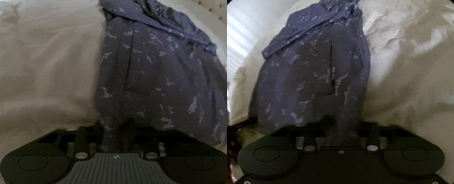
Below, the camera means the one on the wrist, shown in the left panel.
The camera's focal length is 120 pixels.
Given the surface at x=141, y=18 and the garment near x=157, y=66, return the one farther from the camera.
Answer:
The surface at x=141, y=18.
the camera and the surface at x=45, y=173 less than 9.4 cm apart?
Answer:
Yes.
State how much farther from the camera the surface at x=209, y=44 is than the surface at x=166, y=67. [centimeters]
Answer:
Around 15.3 cm.
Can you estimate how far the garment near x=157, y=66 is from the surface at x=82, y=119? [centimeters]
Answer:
Around 15.0 cm.
